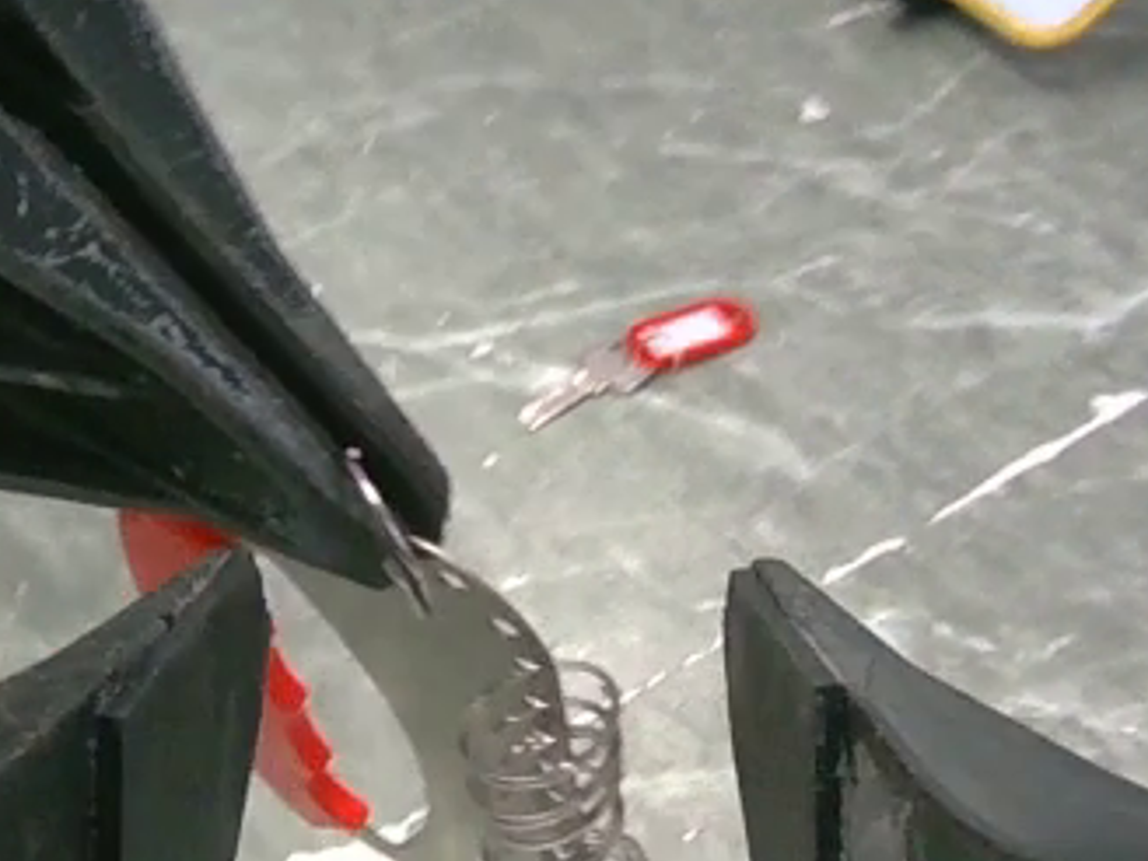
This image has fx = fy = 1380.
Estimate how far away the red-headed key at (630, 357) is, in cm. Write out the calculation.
Real span ≈ 8.2 cm
Opposite edges: (539, 395), (749, 309)
Apparent span = √((749 - 539)² + (395 - 309)²) = 227 px
Distance = focal length · real span / apparent span = 1380 · 8.2 / 227 = 49.9 cm
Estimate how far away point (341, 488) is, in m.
0.167
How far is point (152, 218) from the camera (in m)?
0.158
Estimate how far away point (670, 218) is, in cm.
52.1
